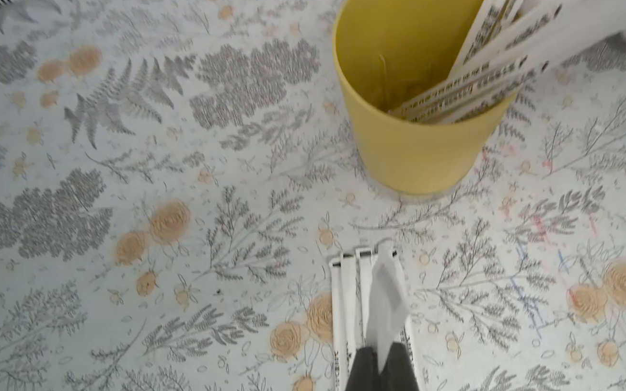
Along the camera's viewing axis, the spot at pixel (575, 285) is 9.8 in out.
Along the camera's viewing axis, the spot at pixel (550, 263) is 10.1 in out.
Along the camera's viewing axis, the spot at pixel (155, 113) is 15.8 in out.
Along the camera's viewing axis, the spot at pixel (380, 115) is 6.6 in out.
Along the camera's viewing axis, the spot at pixel (111, 12) is 18.3 in out.
